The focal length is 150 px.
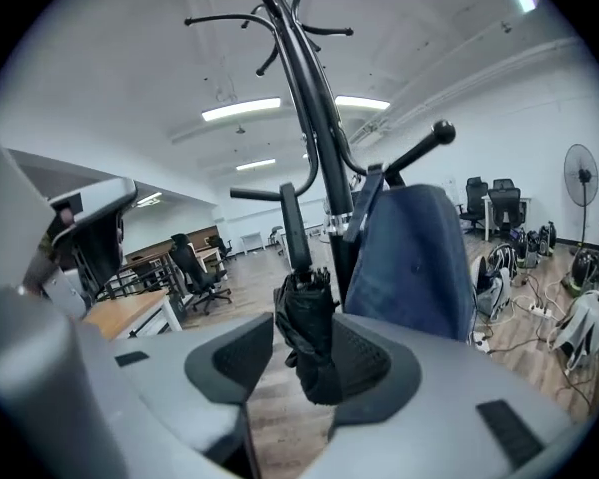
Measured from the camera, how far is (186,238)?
183.2 centimetres

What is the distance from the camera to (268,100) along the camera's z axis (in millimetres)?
1795

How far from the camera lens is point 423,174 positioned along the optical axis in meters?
3.125

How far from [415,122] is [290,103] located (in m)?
3.268

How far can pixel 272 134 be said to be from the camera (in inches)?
150.74

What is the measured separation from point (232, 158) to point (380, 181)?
5.496 meters

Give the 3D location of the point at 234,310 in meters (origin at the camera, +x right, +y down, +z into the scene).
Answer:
(-0.976, 1.070, 2.055)

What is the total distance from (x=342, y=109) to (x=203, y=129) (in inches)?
137.85

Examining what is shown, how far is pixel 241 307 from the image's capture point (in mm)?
2118

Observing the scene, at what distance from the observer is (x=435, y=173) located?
2794 mm

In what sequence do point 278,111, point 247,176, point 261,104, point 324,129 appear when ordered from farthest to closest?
1. point 247,176
2. point 278,111
3. point 261,104
4. point 324,129

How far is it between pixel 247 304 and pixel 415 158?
252.1 cm

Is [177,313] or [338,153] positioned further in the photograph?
[177,313]

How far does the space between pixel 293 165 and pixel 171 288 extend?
5409mm

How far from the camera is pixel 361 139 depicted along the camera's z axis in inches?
168.78

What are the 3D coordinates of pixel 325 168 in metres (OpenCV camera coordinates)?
(0.033, -0.091, 0.181)

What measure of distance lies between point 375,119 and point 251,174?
447.8 centimetres

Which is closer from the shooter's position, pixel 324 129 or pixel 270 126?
pixel 324 129

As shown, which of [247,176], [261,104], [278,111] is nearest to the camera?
[261,104]

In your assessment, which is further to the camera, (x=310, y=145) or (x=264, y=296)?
(x=264, y=296)

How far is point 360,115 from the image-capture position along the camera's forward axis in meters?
3.392

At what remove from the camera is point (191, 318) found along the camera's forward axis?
6.286 feet

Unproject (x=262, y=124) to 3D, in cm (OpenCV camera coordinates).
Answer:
(-95.8, -295.7, 326.0)
